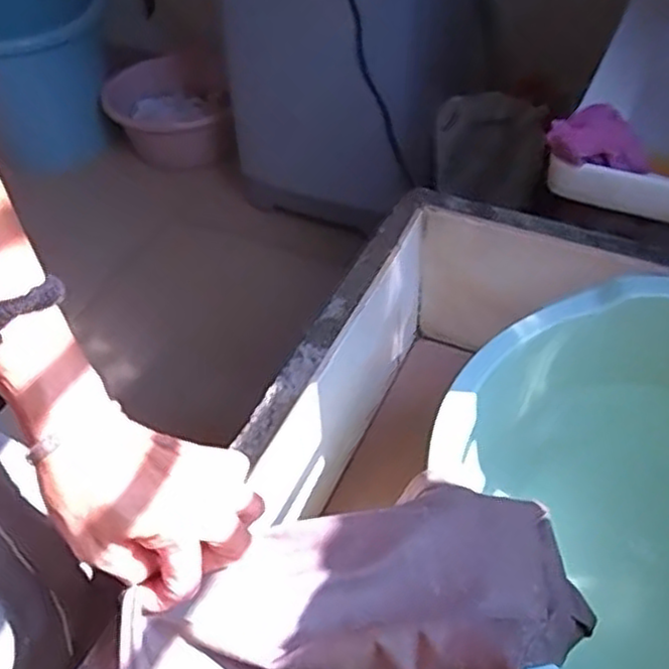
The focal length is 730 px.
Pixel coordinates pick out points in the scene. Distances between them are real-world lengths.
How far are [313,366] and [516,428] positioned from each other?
302mm

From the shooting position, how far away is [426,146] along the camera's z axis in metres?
1.58

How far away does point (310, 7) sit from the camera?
1.43m

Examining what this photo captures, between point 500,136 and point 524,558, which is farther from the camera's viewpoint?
point 500,136

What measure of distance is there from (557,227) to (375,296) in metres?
0.20

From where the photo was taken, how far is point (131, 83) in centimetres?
206.7

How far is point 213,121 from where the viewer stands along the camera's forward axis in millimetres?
2001

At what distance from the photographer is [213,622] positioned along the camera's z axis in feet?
1.40

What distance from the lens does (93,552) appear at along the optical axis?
0.39 m

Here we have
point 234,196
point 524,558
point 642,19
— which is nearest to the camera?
point 524,558

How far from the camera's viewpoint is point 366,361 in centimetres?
70.3

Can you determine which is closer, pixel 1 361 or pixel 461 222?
pixel 1 361

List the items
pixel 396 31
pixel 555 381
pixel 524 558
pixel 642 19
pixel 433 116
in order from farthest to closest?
1. pixel 433 116
2. pixel 396 31
3. pixel 642 19
4. pixel 555 381
5. pixel 524 558

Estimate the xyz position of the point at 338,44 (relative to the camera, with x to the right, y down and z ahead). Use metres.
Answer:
(0.008, -0.570, 1.451)

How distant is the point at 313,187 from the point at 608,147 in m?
1.05

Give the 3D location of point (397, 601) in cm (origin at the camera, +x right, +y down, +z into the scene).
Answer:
(3.9, 16.7, 44.8)

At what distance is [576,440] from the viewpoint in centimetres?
77.5

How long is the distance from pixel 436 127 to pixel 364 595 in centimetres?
138.1

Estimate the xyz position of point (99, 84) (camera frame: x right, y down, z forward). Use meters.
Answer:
(-0.661, -0.703, 2.085)

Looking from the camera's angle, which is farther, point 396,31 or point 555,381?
point 396,31

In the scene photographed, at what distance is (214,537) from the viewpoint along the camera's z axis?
1.396ft

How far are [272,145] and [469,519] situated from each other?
1.37 metres

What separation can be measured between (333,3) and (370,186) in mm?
379
